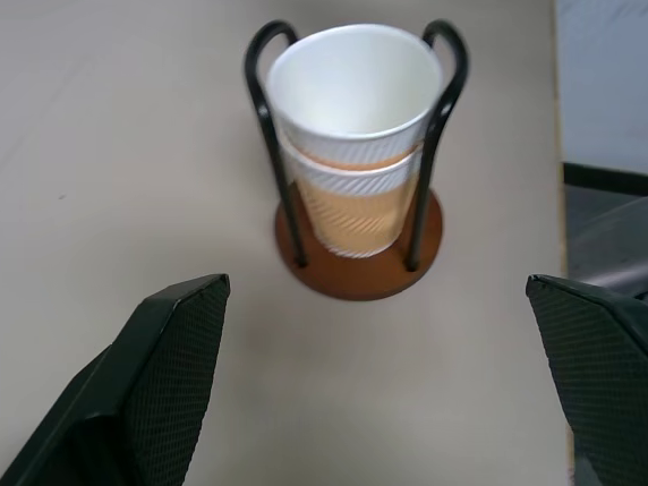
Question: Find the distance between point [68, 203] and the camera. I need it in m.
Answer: 0.308

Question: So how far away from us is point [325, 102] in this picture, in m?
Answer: 0.223

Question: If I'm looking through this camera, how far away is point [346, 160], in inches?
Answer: 7.2

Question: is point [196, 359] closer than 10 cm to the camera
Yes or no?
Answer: yes

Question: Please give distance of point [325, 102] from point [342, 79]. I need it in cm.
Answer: 1.3

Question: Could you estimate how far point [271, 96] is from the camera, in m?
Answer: 0.186

